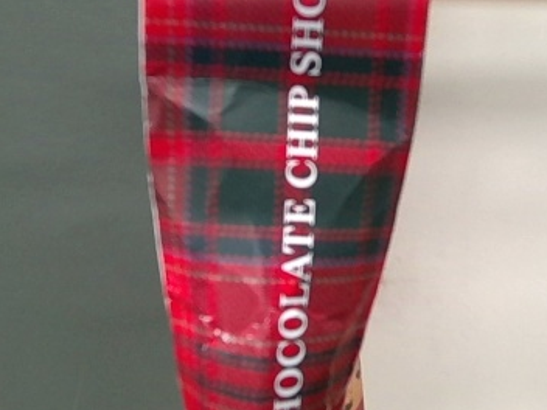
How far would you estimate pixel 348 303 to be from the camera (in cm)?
7.9

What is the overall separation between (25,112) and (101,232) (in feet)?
0.212

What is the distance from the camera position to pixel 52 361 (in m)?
0.332

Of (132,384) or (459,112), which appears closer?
(459,112)

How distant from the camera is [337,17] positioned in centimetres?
6.8

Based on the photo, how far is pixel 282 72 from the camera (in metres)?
0.070

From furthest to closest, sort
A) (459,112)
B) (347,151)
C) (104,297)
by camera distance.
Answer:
(104,297) → (459,112) → (347,151)

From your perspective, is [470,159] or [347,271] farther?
[470,159]

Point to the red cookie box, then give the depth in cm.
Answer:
[283,137], 7.2 cm

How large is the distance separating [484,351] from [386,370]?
0.049 m

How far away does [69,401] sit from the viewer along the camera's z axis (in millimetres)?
341

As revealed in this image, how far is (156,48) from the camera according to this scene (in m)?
0.071

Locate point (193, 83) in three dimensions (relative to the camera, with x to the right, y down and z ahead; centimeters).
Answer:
(-0.9, -1.4, 7.1)

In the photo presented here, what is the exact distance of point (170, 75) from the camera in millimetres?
72

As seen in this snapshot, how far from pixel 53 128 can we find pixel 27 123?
0.012m

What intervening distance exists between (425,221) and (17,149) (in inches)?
7.48

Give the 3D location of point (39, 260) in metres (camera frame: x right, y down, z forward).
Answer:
(-0.115, 0.027, 0.310)

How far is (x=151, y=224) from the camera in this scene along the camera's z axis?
293 mm
